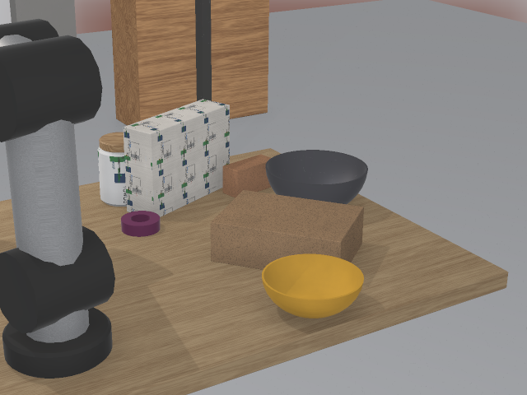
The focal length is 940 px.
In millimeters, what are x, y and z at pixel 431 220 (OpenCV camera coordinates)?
(602, 81, 3389)

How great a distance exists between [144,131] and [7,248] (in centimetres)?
28.4

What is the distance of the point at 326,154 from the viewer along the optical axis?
170.0 cm

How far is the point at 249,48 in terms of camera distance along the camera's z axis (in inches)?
173.81

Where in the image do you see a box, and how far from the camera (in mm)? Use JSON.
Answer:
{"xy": [176, 156], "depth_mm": 1588}

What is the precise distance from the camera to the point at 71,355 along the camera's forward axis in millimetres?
1123

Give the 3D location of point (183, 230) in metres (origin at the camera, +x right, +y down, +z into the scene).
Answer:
(-0.131, 0.054, 1.539)

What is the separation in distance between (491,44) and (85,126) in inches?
114.30

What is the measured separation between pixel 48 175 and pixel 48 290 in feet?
0.44

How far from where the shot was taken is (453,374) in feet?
8.04

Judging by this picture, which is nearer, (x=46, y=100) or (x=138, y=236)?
(x=46, y=100)

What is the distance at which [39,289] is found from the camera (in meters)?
1.08

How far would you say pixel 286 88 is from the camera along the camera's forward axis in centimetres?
500.7

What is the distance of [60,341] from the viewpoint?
114.2 centimetres

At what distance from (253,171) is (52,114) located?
678mm

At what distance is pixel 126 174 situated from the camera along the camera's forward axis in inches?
62.29

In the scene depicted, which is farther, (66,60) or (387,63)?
(387,63)
